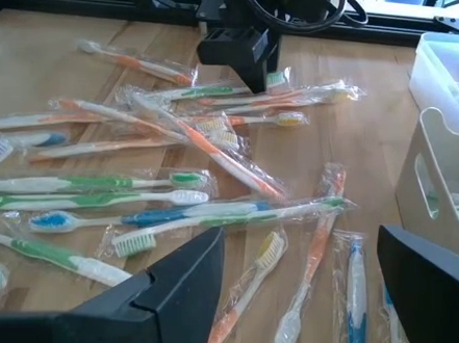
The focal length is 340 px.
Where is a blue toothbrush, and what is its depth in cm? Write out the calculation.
Position in the image: (54, 221)
Opposite edges: (29, 223), (253, 211)
Apparent size = sqrt((253 - 29)^2 + (223 - 211)^2) = 224 px
True size: about 16.8 cm
Depth = focal length * true size / apparent size = 340 * 16.8 / 224 = 25.5 cm
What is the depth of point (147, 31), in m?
0.495
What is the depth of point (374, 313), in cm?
23.7
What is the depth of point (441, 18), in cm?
55.9
